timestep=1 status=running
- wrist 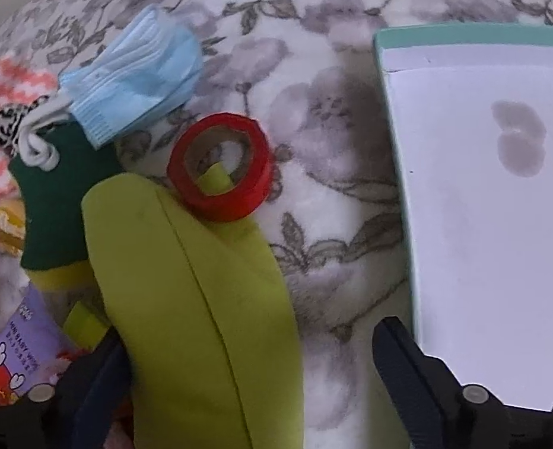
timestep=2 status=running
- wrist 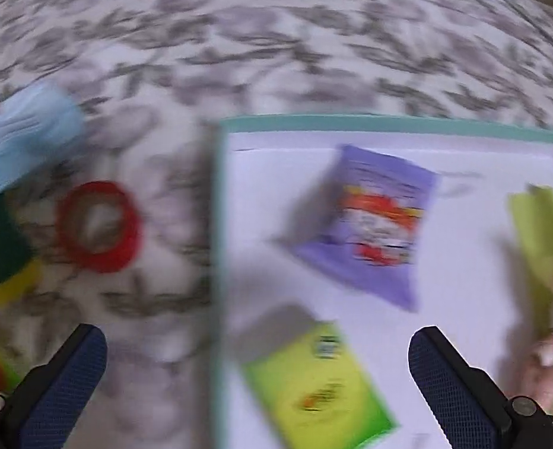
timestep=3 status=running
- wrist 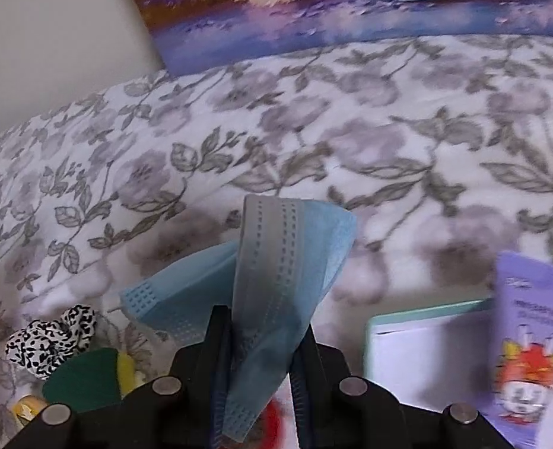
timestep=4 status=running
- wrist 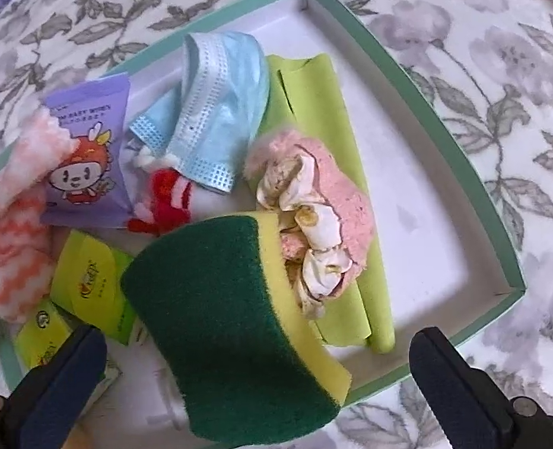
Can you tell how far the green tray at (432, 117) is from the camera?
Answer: Roughly 17.1cm.
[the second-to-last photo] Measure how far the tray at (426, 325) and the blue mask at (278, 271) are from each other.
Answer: About 13.9cm, straight-line.
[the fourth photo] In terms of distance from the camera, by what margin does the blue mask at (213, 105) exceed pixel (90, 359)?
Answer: Around 7.6cm, I think.
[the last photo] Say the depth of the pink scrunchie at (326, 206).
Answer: I'd say 14.5cm.
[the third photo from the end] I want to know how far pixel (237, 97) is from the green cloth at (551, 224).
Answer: Roughly 24.7cm in a straight line.
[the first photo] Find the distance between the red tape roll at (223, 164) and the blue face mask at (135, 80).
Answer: Around 6.6cm.
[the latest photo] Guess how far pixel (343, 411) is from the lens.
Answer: Depth: 17.1cm.
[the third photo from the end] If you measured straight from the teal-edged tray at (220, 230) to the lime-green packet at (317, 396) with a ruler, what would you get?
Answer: ~9.2cm
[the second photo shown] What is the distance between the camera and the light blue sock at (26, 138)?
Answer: About 17.5cm from the camera.
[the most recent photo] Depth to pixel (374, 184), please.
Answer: 19.3cm, roughly.
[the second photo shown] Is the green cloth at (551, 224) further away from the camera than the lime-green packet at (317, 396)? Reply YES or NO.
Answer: YES.
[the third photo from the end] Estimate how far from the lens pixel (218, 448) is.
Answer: I'd estimate 13.6cm.
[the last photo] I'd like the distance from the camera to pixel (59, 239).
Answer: Estimated at 20.1cm.
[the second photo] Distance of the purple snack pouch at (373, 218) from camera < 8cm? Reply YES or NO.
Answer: NO.
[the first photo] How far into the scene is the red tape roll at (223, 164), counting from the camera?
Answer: The camera is 19.3cm from the red tape roll at (223, 164).
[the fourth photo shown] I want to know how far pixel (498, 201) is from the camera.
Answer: It's 18.3cm away.
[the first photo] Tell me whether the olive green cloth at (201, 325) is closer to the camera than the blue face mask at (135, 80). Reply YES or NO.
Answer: YES.
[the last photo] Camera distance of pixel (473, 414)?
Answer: Somewhere near 6.8cm.
